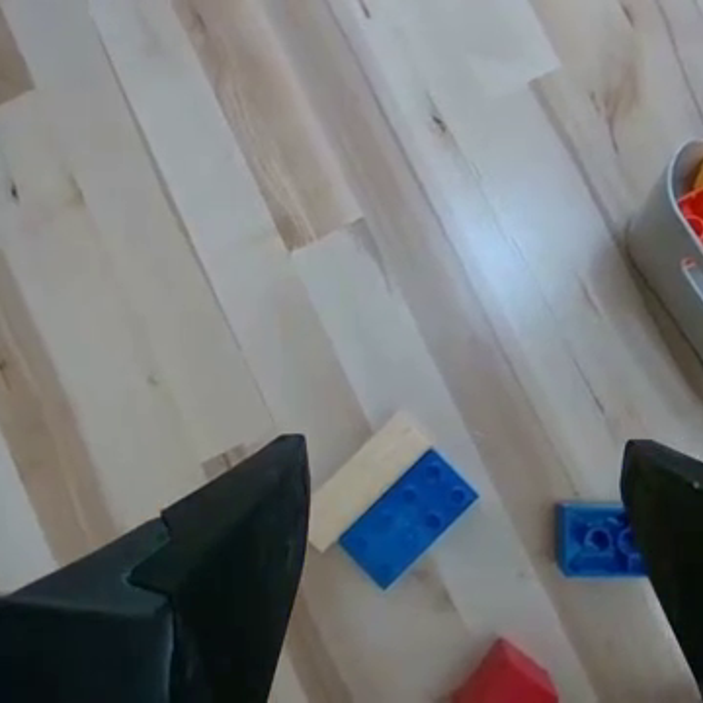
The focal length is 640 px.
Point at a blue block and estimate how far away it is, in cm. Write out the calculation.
Position in the image: (598, 537)
Endpoints: (600, 502), (600, 577)
Apparent size = 577 - 502 = 75 px
Actual size ~ 3.4 cm
Distance = focal length * actual size / apparent size = 640 * 3.4 / 75 = 29.0 cm
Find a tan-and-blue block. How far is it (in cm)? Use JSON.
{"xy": [393, 512], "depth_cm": 30.3}
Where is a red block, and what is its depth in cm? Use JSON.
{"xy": [504, 672], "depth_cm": 28.6}
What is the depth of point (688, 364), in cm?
32.3
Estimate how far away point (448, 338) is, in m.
0.33
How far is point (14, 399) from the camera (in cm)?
33.1
